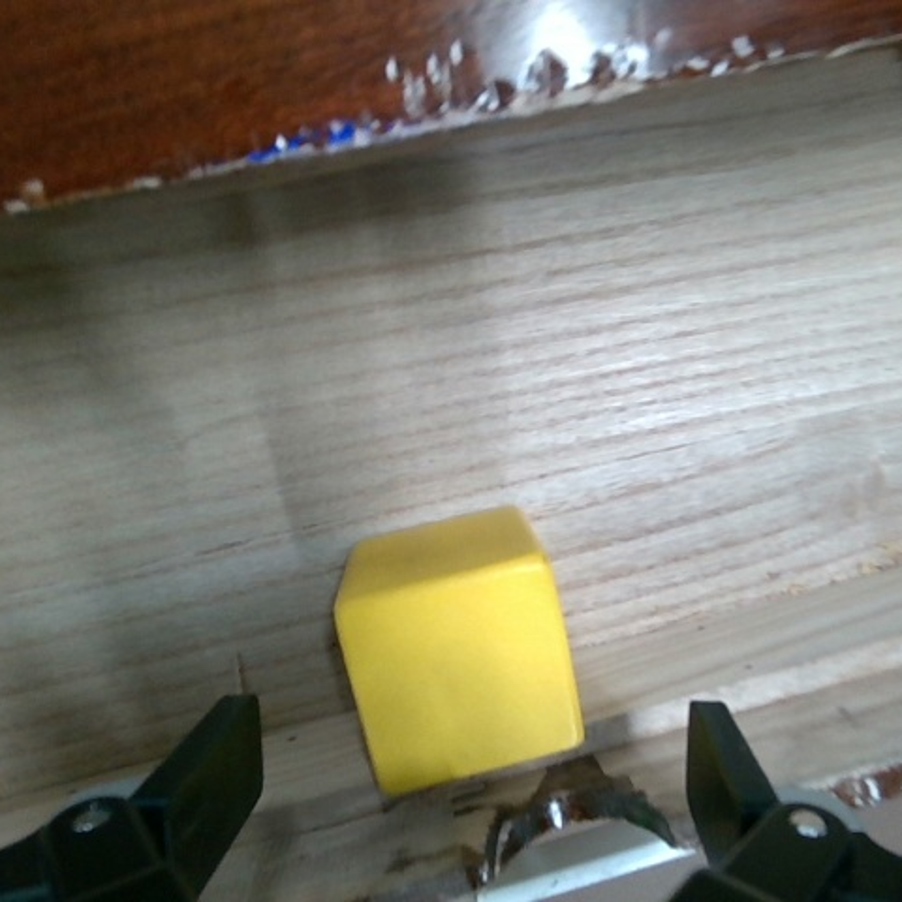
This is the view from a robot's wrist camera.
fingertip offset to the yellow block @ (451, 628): Left by 1cm / up by 2cm / forward by 1cm
